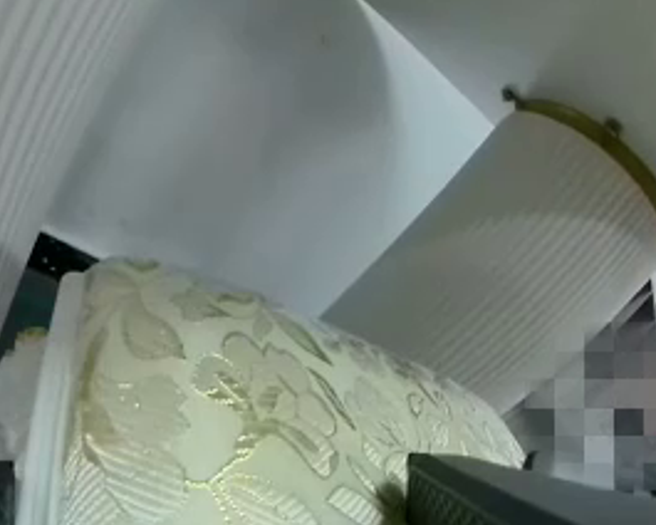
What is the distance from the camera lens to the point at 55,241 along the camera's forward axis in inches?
23.16

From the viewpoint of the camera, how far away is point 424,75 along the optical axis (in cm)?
67.5

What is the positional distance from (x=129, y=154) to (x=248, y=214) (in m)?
0.248

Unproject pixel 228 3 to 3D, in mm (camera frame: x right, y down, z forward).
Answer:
(-125, -391, 492)

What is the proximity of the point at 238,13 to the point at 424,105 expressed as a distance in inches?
14.81

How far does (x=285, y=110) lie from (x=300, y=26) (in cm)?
13.9

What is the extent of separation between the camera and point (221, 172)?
63.7 cm

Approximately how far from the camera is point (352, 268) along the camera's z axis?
87.9 cm

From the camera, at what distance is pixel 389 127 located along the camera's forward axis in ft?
2.328

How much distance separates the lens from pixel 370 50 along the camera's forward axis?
61.6cm

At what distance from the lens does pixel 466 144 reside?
795 millimetres

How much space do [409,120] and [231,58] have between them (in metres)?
0.350

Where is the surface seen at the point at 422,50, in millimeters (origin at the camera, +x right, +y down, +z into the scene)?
(177, -363, 632)

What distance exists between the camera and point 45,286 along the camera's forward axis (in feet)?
1.752

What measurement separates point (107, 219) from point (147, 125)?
19.3 cm

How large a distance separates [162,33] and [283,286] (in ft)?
1.827

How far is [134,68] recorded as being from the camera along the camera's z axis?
0.485 m

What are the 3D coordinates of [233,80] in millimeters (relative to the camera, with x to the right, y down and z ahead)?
(-137, -295, 559)
